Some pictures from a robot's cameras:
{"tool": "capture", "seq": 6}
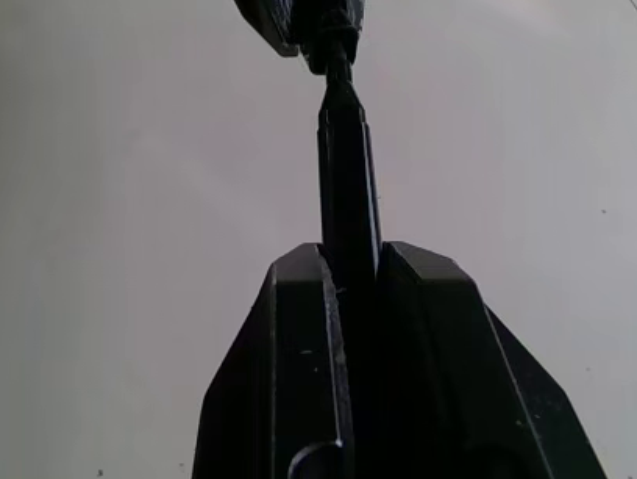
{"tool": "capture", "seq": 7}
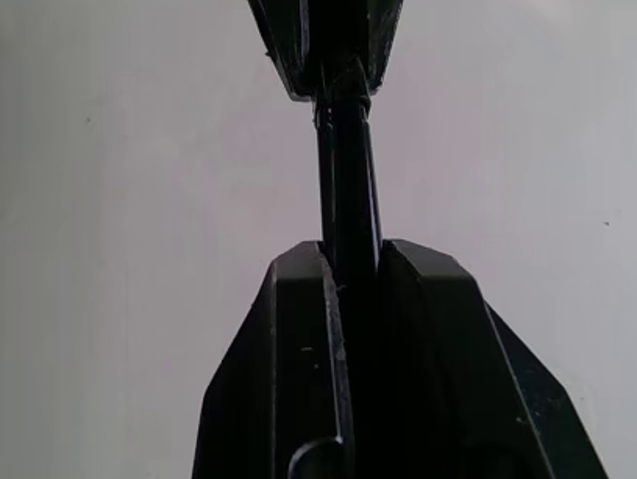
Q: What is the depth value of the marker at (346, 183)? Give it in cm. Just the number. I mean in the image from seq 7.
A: 10
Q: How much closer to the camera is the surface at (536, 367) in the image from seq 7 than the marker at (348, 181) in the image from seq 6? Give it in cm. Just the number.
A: 3
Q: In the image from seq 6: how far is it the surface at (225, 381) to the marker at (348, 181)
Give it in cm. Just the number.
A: 4
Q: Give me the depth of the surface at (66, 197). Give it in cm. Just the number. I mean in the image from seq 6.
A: 21
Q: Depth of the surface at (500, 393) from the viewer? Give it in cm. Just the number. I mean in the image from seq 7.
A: 6
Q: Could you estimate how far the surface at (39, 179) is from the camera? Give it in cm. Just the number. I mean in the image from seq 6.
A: 22
